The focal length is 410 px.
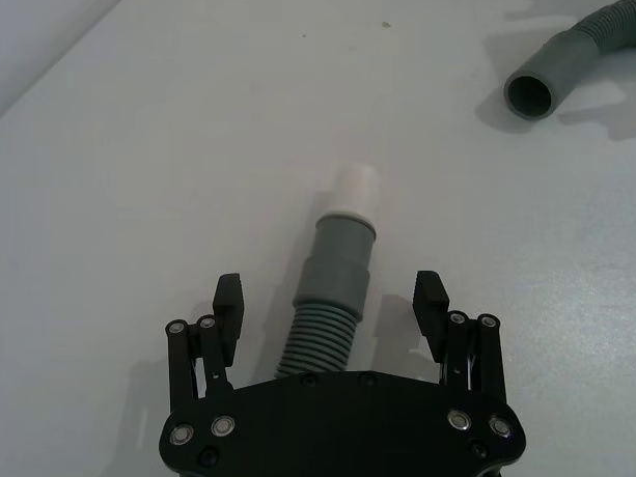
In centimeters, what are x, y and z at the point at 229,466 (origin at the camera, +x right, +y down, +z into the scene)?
(-1.9, 4.9, 8.7)

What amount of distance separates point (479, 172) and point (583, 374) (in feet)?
0.33

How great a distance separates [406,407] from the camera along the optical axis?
10.5 centimetres

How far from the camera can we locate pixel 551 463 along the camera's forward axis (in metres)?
0.14

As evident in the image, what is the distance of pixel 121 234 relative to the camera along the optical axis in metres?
0.20

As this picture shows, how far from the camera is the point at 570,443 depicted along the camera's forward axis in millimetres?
146

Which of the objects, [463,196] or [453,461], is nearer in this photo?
[453,461]

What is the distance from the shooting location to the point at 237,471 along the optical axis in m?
0.09

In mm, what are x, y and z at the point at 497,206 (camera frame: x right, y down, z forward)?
(85, -15, 193)

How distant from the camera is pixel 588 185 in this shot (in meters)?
0.20

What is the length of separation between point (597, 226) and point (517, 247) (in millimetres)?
42

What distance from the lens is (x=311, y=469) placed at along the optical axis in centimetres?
8.7

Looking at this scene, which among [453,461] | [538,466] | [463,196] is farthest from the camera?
[463,196]

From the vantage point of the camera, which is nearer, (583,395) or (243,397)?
(243,397)

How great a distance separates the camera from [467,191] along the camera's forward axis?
0.20 m

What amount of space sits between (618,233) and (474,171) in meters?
0.07

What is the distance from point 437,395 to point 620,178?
0.566ft

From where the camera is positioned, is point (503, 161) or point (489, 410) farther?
point (503, 161)

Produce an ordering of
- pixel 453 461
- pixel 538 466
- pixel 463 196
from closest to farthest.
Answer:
pixel 453 461 → pixel 538 466 → pixel 463 196

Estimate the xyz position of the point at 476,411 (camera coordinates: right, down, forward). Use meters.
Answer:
(0.039, 0.043, 0.102)

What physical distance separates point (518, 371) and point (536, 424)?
19mm

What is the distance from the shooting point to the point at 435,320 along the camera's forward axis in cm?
14.9

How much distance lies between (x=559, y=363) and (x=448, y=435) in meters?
0.09
